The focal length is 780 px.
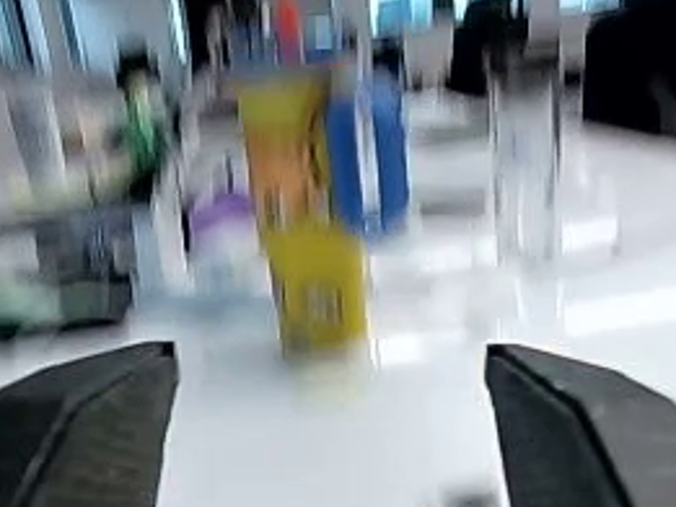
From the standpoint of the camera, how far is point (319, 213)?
0.55 m

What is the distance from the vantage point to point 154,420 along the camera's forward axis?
3.50 inches

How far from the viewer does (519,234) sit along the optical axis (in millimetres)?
758

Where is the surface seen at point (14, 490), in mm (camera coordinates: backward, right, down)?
(-61, -26, 19)

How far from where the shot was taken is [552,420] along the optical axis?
7.6cm

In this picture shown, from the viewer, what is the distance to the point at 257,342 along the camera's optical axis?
611mm

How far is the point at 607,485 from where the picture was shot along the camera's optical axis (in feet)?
0.21

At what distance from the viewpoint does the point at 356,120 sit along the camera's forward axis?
0.53 m

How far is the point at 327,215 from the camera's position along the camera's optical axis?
550mm

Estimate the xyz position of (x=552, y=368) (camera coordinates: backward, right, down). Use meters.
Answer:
(-0.084, 0.023, 0.013)

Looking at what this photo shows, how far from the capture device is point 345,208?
0.55 metres

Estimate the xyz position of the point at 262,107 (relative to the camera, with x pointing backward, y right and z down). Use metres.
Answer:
(-0.538, -0.051, -0.098)
